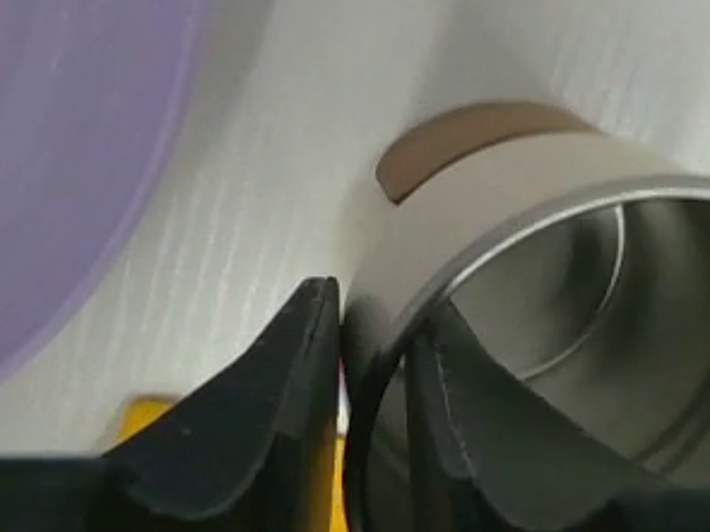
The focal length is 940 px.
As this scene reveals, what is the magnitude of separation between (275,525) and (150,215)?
0.422 feet

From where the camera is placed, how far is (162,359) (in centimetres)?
19.5

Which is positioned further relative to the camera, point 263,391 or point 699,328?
point 699,328

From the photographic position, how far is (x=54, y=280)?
0.168 metres

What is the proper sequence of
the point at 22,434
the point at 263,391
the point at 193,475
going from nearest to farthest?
the point at 193,475 < the point at 263,391 < the point at 22,434

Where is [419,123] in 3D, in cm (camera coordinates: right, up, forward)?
(1.3, 2.8, 18.3)

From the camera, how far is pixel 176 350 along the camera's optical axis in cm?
19.5

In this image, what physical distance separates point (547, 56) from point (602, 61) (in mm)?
12

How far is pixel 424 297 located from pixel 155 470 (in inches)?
1.90

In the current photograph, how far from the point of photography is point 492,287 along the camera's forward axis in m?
0.187

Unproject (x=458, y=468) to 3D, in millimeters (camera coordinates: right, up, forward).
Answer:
(8, -16, 77)

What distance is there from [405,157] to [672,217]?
0.051 meters

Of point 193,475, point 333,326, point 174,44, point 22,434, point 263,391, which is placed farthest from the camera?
point 22,434

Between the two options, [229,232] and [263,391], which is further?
[229,232]

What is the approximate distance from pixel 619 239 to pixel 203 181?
3.30 inches

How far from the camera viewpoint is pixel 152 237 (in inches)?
7.29

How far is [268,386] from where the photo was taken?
0.099 metres

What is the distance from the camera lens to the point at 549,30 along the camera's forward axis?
18.0cm

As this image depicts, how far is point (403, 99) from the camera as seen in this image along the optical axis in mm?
181

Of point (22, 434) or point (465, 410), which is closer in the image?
point (465, 410)

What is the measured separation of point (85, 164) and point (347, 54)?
0.053 meters

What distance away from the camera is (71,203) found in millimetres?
172

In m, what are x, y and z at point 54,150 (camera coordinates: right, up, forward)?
(-0.056, 0.022, 0.173)
